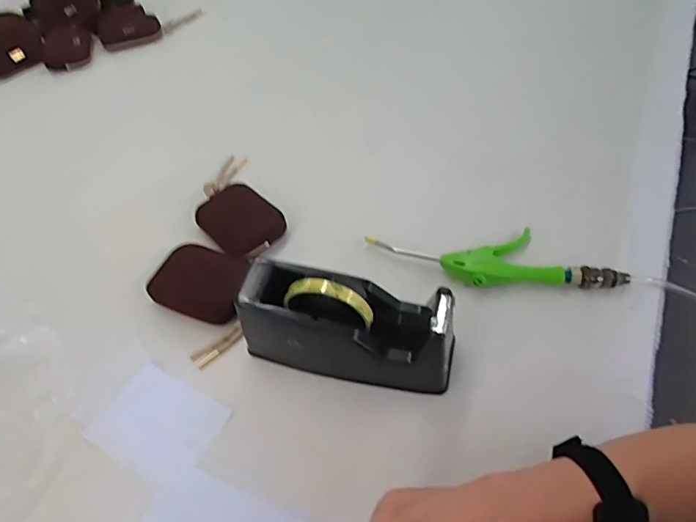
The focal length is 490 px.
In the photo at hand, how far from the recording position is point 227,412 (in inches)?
18.65

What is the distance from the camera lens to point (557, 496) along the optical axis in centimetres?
32.8

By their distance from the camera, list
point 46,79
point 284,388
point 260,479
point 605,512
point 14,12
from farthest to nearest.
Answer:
1. point 14,12
2. point 46,79
3. point 284,388
4. point 260,479
5. point 605,512

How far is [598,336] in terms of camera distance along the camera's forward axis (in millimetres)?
493

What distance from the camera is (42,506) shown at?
0.435 metres

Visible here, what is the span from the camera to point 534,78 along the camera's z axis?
114.5cm

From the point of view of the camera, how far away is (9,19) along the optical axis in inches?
38.45

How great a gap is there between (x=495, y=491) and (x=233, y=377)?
0.895ft

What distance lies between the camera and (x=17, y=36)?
91.6cm

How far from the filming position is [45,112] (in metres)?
0.836

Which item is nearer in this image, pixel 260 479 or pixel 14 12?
pixel 260 479

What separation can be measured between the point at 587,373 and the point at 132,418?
1.450ft

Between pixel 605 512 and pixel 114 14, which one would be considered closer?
pixel 605 512

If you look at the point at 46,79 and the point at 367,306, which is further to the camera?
the point at 46,79

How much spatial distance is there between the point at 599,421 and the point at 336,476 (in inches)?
9.49

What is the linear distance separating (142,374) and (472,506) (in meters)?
0.344

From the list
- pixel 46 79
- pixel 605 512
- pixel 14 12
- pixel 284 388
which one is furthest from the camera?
pixel 14 12

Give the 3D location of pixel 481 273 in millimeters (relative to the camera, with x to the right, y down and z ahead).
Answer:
(141, 13, 522)

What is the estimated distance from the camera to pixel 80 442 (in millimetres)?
471

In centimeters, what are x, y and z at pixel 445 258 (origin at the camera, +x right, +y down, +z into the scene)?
(10.7, -0.3, 54.2)

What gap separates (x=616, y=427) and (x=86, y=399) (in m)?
0.498

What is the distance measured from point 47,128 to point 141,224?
14.33 inches

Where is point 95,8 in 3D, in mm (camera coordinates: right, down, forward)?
(-490, -490, 962)
